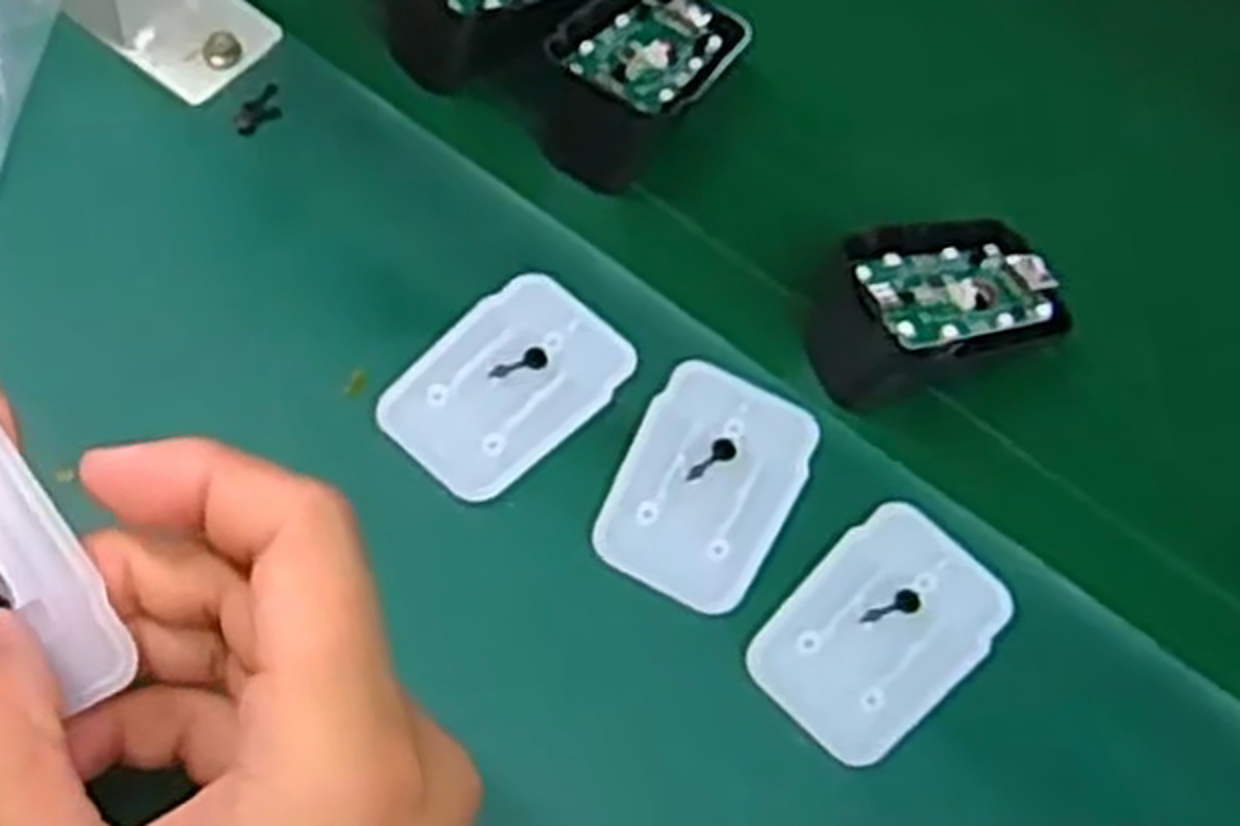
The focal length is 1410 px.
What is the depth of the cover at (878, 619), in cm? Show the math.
Edge pixels: (960, 545), (794, 725)
Physical size ≈ 6.4 cm
Size in the image = √((960 − 794)² + (725 − 545)²) = 245 px
Distance = focal length × physical size / size in the image = 1410 × 6.4 / 245 = 36.8 cm
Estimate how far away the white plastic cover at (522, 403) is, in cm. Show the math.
Edge pixels: (421, 469), (590, 309)
Physical size ≈ 6.4 cm
Size in the image = √((590 − 421)² + (469 − 309)²) = 233 px
Distance = focal length × physical size / size in the image = 1410 × 6.4 / 233 = 38.7 cm
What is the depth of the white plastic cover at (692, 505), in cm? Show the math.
Edge pixels: (756, 386), (654, 591)
Physical size ≈ 6.2 cm
Size in the image = √((756 − 654)² + (591 − 386)²) = 229 px
Distance = focal length × physical size / size in the image = 1410 × 6.2 / 229 = 38.2 cm
